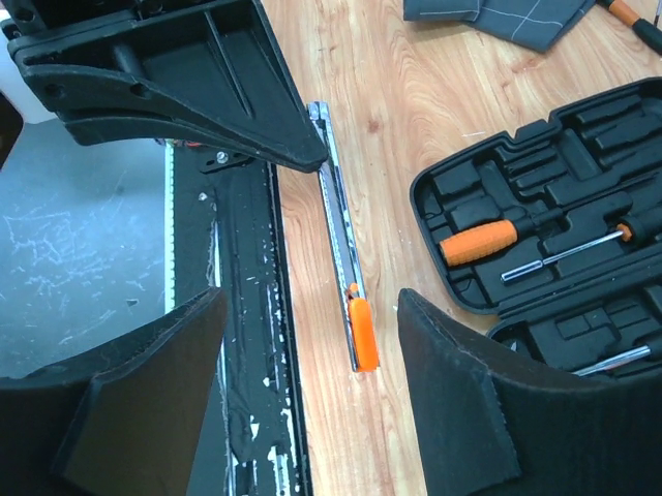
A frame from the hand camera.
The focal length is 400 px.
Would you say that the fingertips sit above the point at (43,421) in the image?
Yes.
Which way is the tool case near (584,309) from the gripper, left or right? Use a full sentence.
Aligning the TCP with the tool case near (584,309) requires a shift to the right.
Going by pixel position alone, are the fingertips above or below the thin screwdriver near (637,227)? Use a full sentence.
The fingertips appear below the thin screwdriver near (637,227) in the picture.
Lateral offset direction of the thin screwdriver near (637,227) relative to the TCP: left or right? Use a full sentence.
Aligning the TCP with the thin screwdriver near (637,227) requires a shift to the right.
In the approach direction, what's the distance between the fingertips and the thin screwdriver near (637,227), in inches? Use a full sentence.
Measured along the approach axis, the fingertips are short of the thin screwdriver near (637,227) by 5.1 inches.
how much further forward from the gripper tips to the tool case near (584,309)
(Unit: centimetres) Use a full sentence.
The fingertips would draw level with the tool case near (584,309) after a forward move of 8.0 centimetres.
